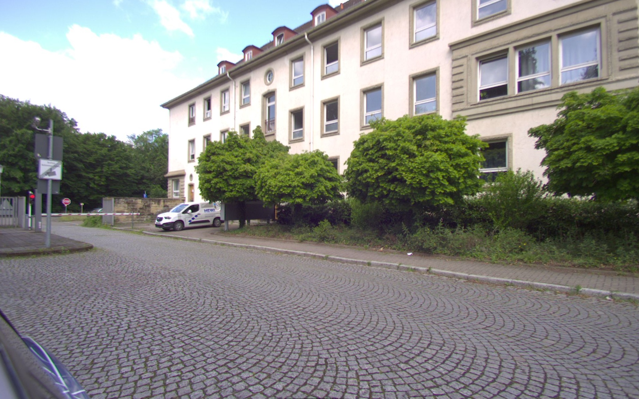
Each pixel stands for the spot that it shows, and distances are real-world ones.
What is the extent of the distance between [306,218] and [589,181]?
44.3 feet

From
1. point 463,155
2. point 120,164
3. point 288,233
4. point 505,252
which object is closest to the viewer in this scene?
point 505,252

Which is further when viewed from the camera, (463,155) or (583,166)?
(463,155)

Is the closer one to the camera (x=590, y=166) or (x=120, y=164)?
(x=590, y=166)

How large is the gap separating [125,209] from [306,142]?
18.4 meters

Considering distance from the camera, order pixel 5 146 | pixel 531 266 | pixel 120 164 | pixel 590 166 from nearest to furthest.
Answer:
pixel 590 166
pixel 531 266
pixel 5 146
pixel 120 164

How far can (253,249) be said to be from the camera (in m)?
13.3

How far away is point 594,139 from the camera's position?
7.27 m

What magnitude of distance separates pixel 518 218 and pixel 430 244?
269cm

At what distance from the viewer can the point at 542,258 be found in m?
8.37

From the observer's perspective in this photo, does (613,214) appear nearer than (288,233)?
Yes

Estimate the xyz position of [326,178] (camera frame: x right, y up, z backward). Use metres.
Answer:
(0.52, 0.88, -14.77)

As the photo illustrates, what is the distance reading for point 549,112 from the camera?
1245cm

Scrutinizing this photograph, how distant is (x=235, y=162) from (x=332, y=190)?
5.22 metres

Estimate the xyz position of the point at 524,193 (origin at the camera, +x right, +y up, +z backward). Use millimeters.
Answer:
(6244, 133, -9864)

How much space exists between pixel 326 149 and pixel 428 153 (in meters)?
10.7

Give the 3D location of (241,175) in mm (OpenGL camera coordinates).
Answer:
(-3630, 1110, -16566)

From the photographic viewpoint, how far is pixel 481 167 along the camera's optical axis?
32.6 ft

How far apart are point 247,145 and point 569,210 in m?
14.0

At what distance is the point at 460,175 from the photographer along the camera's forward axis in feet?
30.9

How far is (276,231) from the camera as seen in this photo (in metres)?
15.3

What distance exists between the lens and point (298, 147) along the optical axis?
21835 mm

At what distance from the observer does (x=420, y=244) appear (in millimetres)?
10180
